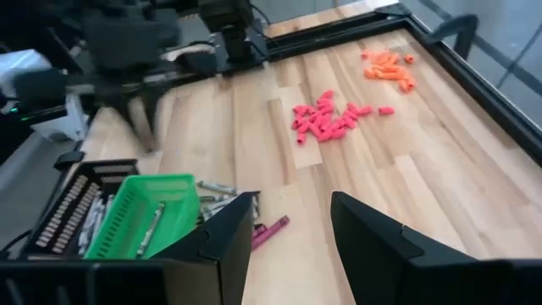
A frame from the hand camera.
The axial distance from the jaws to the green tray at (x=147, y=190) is 0.267 metres.
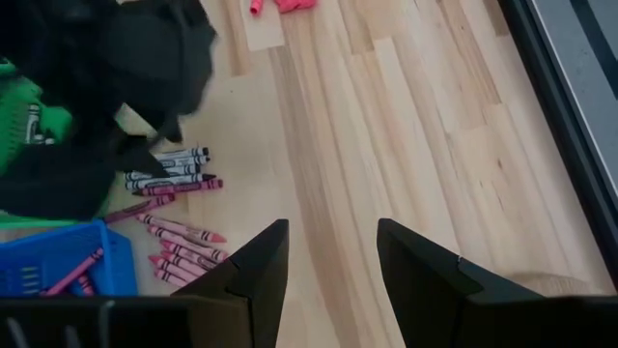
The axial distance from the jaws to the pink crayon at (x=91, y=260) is 0.149 metres.
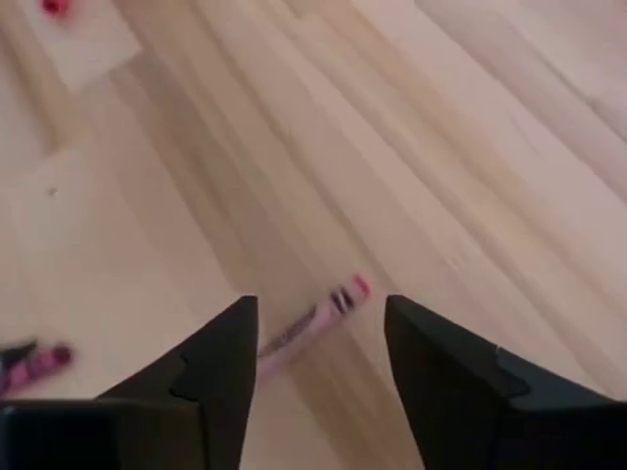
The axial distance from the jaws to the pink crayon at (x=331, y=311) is 0.045 metres.
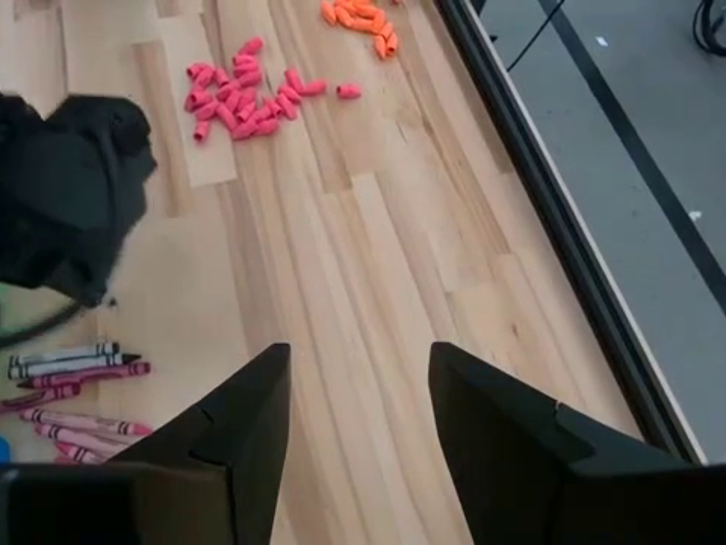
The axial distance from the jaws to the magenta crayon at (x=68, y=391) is 0.198 metres.
